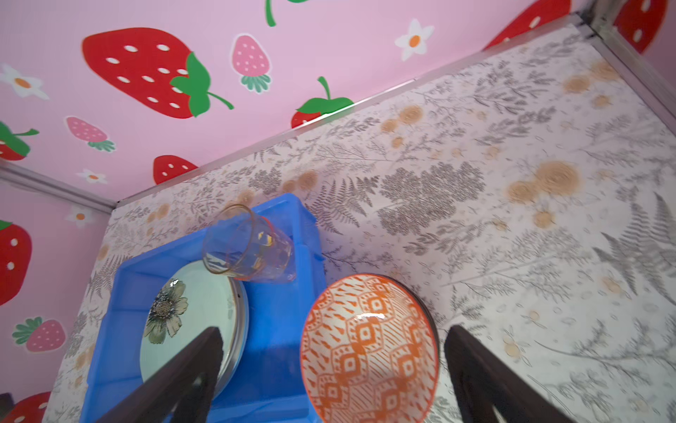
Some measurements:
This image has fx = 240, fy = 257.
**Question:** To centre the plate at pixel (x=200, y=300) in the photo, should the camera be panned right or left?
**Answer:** Left.

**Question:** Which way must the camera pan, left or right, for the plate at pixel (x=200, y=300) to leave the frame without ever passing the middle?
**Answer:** Right.

